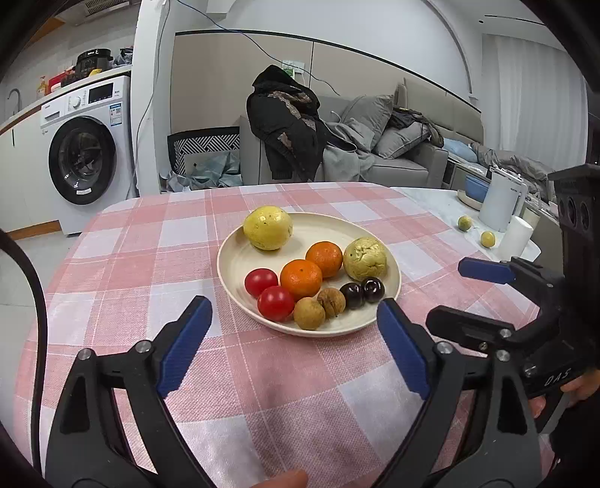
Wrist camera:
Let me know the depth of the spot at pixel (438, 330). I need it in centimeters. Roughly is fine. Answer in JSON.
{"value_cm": 10}

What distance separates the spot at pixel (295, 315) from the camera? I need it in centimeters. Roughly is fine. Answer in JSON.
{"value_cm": 18}

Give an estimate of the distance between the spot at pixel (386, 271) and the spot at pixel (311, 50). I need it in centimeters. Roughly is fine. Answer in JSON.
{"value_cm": 177}

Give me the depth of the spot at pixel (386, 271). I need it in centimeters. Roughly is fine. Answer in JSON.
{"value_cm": 25}

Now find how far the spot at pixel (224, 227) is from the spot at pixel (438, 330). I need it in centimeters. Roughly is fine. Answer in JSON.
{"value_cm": 29}

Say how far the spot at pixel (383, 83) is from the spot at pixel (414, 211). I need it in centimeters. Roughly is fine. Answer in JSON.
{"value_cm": 182}

